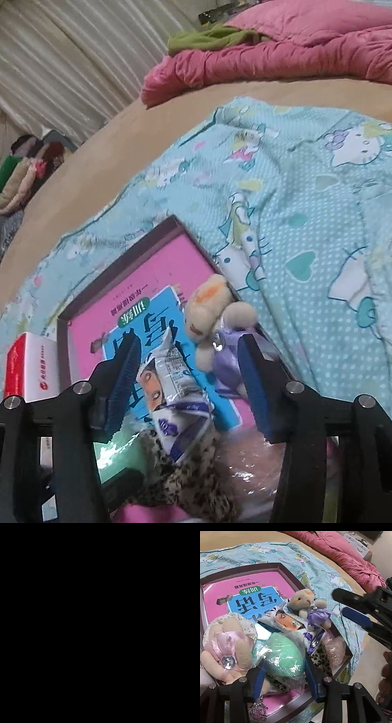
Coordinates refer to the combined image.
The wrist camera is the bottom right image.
> Tell me the distance between the camera and pixel (270, 622).
Roughly 17.2 centimeters
> How far off is the dark-rimmed box seen at (282, 569) from whoever took this picture?
Roughly 26.6 centimeters
> Tell me how far into the scene the pink bow seen at (230, 648) sits, measured from the camera.
Roughly 9.3 centimeters
> Distance from the bagged green sponge seen at (285, 651) to pixel (270, 622)?
Roughly 7.9 centimeters
> I want to know how far the purple dress seen at (319, 617) is from the pink bow seen at (230, 648).
Roughly 15.8 centimeters
